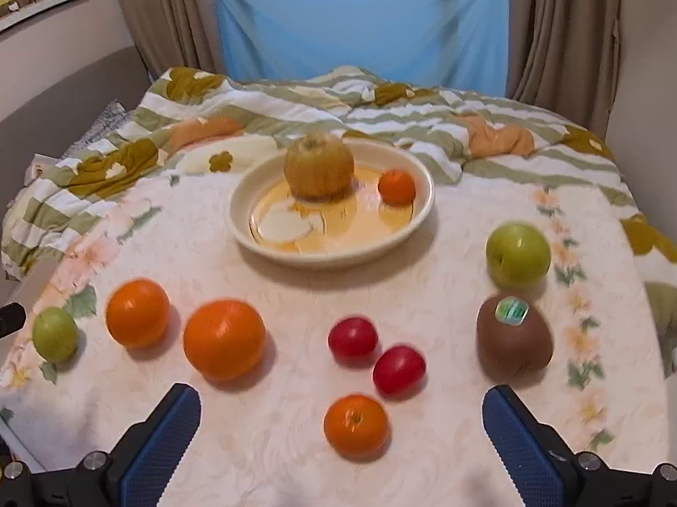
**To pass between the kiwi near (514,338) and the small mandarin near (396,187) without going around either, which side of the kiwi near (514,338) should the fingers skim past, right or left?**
left

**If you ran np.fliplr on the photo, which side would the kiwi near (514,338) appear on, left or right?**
left

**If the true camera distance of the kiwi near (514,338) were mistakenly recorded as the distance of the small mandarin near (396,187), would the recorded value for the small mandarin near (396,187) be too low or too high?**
too low

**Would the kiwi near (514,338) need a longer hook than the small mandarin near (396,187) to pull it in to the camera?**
no

